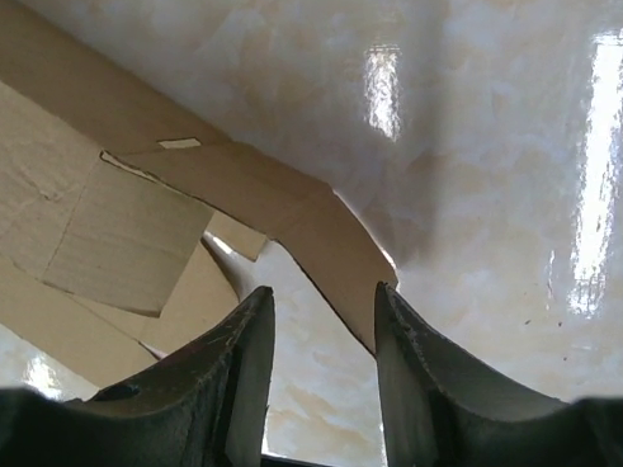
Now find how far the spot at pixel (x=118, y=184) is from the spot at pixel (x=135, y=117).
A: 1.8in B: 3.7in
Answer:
A
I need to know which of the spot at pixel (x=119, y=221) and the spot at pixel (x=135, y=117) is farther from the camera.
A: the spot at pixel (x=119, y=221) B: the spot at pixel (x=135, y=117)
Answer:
B
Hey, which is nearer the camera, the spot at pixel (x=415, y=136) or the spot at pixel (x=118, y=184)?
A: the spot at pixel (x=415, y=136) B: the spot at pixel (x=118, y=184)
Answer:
B
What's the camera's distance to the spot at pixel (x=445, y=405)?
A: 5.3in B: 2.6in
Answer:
B
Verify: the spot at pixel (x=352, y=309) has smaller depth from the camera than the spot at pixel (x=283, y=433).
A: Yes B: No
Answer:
A
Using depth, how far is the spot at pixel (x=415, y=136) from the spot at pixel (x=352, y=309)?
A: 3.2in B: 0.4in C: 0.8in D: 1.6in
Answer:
A
